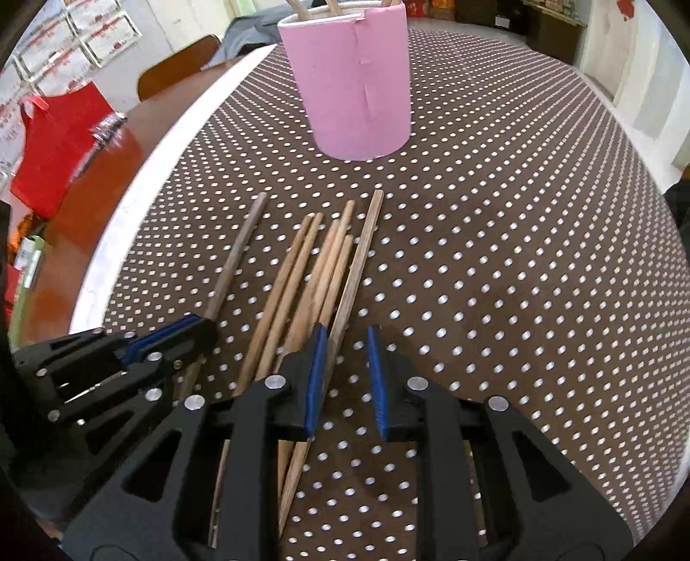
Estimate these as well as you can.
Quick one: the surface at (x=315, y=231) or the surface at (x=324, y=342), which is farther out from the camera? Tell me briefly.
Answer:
The surface at (x=315, y=231).
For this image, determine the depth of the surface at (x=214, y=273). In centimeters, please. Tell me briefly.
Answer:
Approximately 17.2 centimetres.
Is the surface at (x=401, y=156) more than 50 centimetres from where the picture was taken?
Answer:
No
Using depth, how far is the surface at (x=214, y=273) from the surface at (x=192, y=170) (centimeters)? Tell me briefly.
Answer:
Estimated: 14.1 centimetres.
